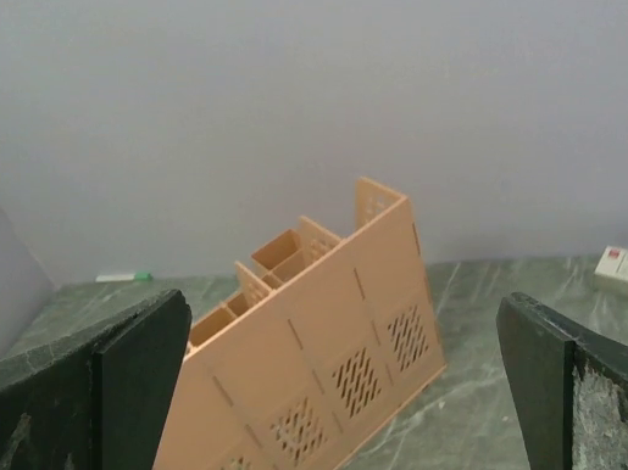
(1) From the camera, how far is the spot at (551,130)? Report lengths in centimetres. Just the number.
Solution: 65.3
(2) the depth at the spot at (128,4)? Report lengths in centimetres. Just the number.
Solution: 70.0
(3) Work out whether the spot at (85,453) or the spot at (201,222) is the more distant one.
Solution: spot at (201,222)
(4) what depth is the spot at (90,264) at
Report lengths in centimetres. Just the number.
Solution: 105.6
